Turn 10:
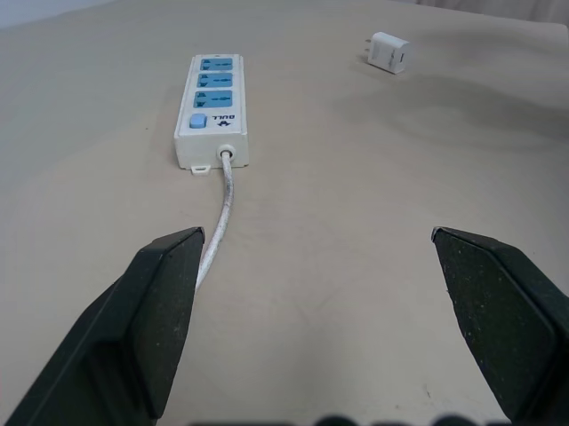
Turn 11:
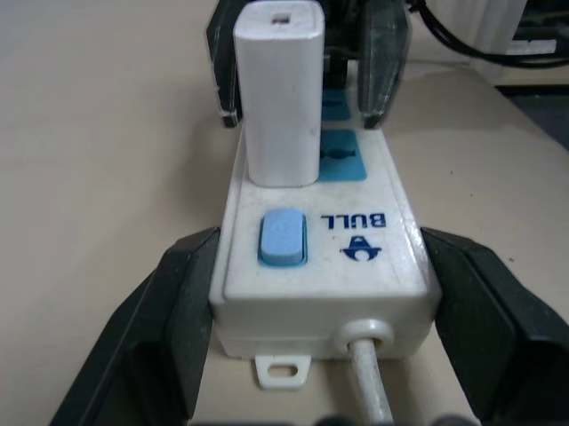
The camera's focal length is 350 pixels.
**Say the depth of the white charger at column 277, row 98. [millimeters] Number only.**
90

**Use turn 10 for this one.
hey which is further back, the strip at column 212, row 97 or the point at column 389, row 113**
point at column 389, row 113

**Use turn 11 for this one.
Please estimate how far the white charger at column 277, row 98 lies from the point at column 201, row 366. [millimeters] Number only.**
68

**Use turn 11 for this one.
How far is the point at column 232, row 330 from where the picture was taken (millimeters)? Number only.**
94

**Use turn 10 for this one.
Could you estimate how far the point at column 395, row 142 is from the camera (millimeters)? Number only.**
314

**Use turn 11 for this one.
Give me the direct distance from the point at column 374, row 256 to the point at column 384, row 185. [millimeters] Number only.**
31

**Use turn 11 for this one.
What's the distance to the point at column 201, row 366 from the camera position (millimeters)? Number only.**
80

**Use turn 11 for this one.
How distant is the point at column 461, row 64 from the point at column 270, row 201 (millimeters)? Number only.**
242

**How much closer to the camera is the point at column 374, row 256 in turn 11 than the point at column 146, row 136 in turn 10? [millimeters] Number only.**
218

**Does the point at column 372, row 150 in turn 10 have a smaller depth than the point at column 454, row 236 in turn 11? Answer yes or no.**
No

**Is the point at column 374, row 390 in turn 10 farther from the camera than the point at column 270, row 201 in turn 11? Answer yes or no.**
Yes

